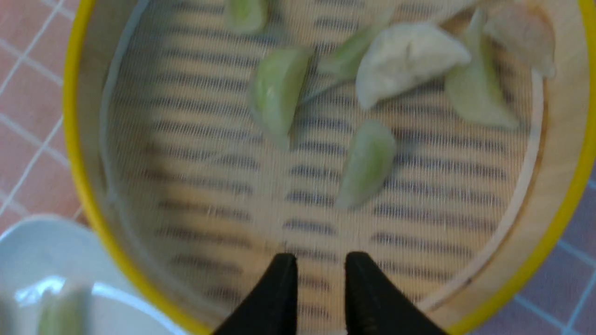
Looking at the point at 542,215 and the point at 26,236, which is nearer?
the point at 542,215

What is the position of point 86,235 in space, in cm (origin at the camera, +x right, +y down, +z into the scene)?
(-13.1, 3.6, 25.2)

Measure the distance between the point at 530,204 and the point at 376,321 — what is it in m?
0.164

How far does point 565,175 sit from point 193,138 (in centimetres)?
19.2

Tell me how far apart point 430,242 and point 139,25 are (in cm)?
20.9

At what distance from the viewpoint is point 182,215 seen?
9.26 inches

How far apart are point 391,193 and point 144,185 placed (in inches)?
5.37

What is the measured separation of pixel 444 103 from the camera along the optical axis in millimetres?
236

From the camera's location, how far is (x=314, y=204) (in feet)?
0.774

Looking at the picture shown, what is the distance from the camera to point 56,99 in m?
0.282

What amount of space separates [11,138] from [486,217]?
0.299 m

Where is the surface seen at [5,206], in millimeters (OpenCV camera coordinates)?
(-195, 20, 274)

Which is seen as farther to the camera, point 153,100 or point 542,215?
point 153,100

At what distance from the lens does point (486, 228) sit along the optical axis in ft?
0.737

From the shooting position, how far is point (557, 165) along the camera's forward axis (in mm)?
204

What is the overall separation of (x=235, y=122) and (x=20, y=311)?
0.172 meters

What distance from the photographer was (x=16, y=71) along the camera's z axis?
0.286m

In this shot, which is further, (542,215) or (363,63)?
(363,63)

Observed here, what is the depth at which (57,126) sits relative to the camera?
279mm

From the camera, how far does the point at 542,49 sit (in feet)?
0.729

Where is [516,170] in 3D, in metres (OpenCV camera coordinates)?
(0.112, -0.002, 0.228)
